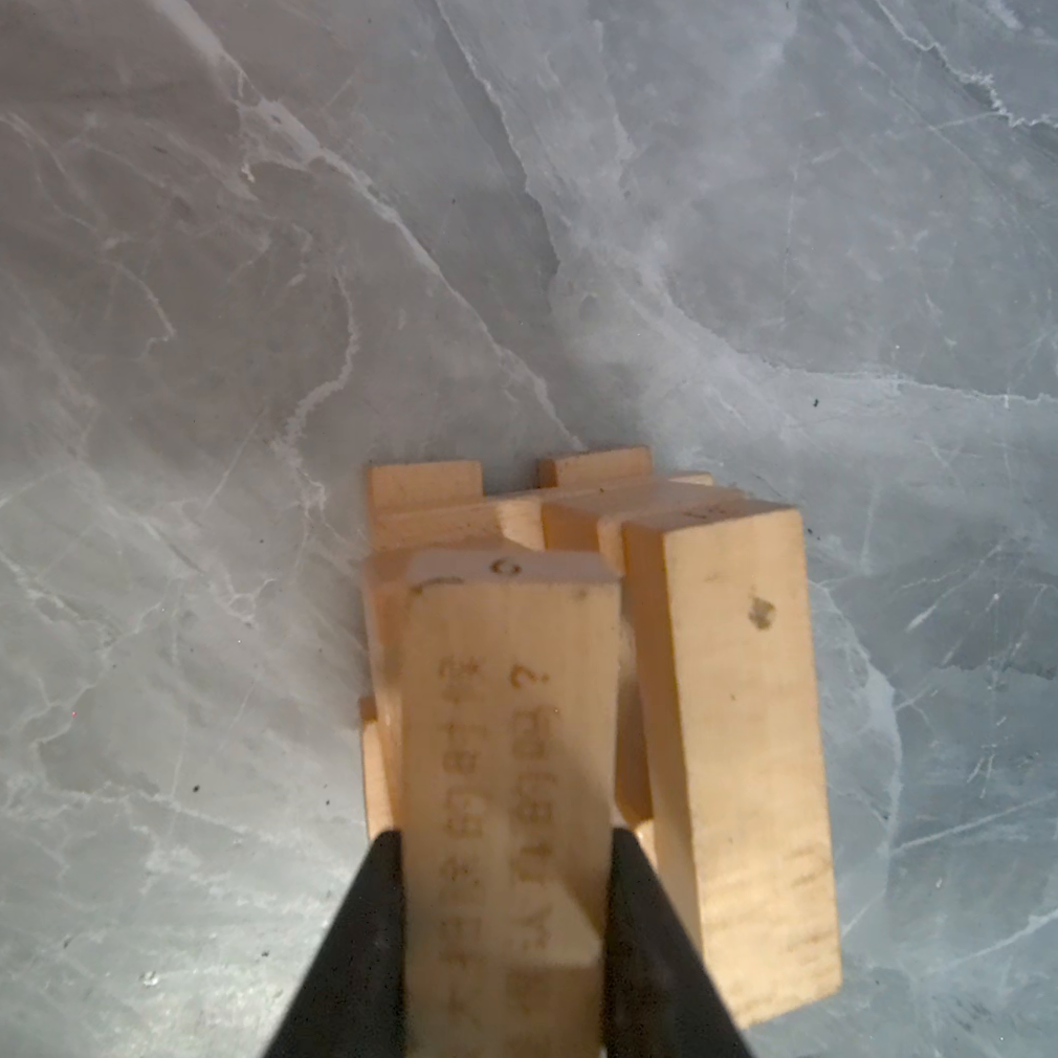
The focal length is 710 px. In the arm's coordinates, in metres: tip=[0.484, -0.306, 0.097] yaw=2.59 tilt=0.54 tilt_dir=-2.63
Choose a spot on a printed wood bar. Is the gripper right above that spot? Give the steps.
Printed wood bar: pixel (510, 723)
Going straight down, the gripper lands at: (501, 873)
Gap right in the picture ≈ -0.003 m
Gap up in the picture ≈ 0.024 m
Picture right, in the arm's axes = (cos(yaw), sin(yaw)) = (cos(2.59), sin(2.59)) = (-0.852, 0.524)
Picture up, in the arm's axes = (-sin(yaw), cos(yaw)) = (-0.524, -0.852)
Move = gap right × picture right + gap up × picture up = -0.003 × (-0.852, 0.524) + 0.024 × (-0.524, -0.852) = (-0.010, -0.022) m
Target = tip + move = (0.484, -0.306) + (-0.010, -0.022) = (0.474, -0.328) m
Distance to move = √((-0.010)² + (-0.022)²) = 0.024 m
Lined up (within 0.02 m)? 0.024 ≥ 0.02, so no
